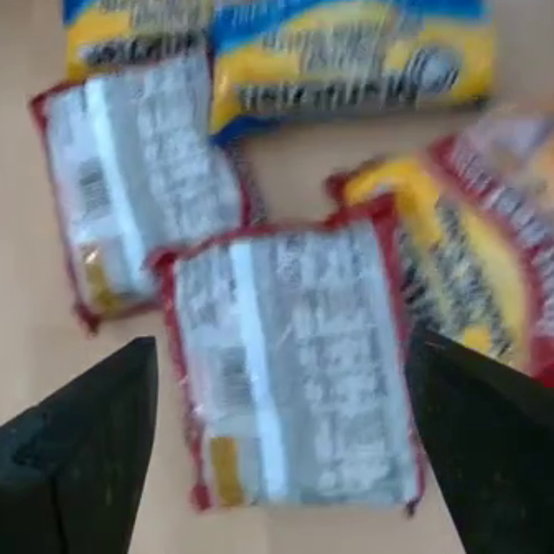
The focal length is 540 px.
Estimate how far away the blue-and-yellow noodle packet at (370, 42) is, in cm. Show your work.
Real span: about 11.9 cm
Opposite edges: (215, 66), (490, 25)
Span in pixels = sqrt((490 - 215)^2 + (66 - 25)^2) = 278 px
Distance from the camera = focal length * real span / span in pixels = 540 * 11.9 / 278 = 23.1 cm
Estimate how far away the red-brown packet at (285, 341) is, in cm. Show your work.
Real span: about 11.8 cm
Opposite edges: (273, 225), (304, 504)
Span in pixels = sqrt((304 - 273)^2 + (504 - 225)^2) = 281 px
Distance from the camera = focal length * real span / span in pixels = 540 * 11.8 / 281 = 22.7 cm
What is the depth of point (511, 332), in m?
0.205
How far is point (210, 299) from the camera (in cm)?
23.6
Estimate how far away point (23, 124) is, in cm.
33.1
